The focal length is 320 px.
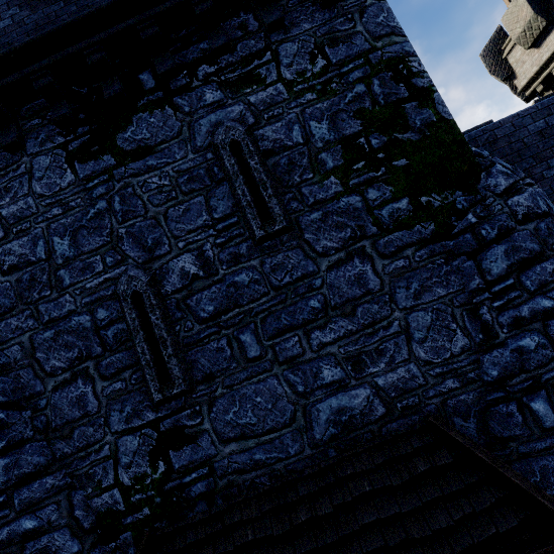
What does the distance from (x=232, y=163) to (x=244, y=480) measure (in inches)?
187

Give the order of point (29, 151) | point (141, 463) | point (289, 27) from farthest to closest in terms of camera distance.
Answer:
point (29, 151)
point (289, 27)
point (141, 463)

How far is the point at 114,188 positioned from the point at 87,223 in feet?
2.43

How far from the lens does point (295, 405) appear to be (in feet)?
15.4

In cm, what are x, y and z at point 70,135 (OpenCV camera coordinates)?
(-360, -247, 582)

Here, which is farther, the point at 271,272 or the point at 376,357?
the point at 271,272

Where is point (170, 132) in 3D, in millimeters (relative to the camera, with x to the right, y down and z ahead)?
(-1801, -2450, 5559)

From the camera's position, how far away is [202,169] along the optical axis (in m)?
5.39

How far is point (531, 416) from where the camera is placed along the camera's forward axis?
403 cm

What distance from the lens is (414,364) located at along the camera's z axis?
453 centimetres

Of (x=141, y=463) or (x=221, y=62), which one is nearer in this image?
(x=141, y=463)

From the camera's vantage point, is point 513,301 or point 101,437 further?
point 101,437

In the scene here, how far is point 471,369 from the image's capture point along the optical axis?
4419 millimetres

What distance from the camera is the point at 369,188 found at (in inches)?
195

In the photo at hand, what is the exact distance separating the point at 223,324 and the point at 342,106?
398 cm

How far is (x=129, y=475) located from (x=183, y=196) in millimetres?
4329

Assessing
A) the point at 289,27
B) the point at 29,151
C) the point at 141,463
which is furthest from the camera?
the point at 29,151

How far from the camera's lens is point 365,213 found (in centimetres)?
491

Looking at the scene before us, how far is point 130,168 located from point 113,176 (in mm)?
324

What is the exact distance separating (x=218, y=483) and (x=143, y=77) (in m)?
6.74

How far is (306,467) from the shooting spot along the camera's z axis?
4560 millimetres

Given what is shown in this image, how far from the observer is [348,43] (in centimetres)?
533

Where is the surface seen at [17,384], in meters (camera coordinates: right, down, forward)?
(-4.08, 1.71, 5.32)
